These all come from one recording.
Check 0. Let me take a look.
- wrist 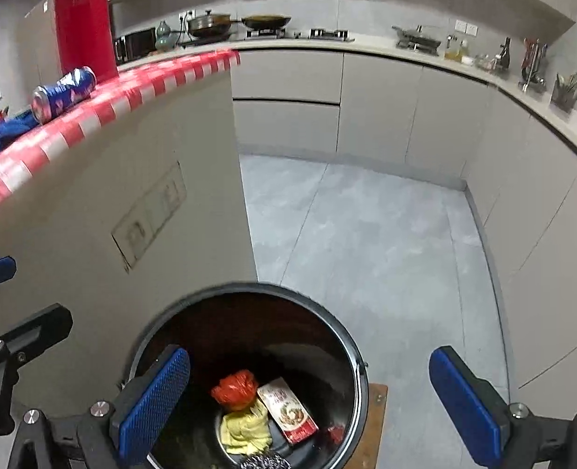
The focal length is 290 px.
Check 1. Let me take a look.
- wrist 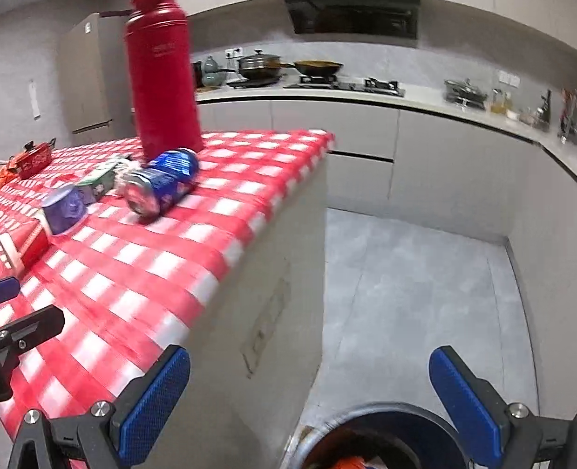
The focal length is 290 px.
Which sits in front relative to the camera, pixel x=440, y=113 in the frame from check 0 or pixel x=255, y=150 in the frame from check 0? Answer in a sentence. For pixel x=440, y=113 in the frame from check 0 versus pixel x=255, y=150 in the frame from check 0, closer to the camera is pixel x=440, y=113 in the frame from check 0.
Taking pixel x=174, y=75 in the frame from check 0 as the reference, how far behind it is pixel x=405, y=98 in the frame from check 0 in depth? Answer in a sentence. From the viewpoint, pixel x=405, y=98 in the frame from check 0 is farther than pixel x=174, y=75 in the frame from check 0 by approximately 3.2 feet.
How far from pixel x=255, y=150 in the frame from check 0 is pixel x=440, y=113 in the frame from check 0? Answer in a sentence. Pixel x=440, y=113 in the frame from check 0 and pixel x=255, y=150 in the frame from check 0 are 4.0 feet apart.
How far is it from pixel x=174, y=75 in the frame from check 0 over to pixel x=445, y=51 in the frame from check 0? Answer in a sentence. The real-world distance between pixel x=174, y=75 in the frame from check 0 and pixel x=445, y=51 in the frame from check 0 is approximately 6.0 feet.
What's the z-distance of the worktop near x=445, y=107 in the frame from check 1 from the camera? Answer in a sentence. The worktop near x=445, y=107 in the frame from check 1 is at a depth of 4.2 feet.
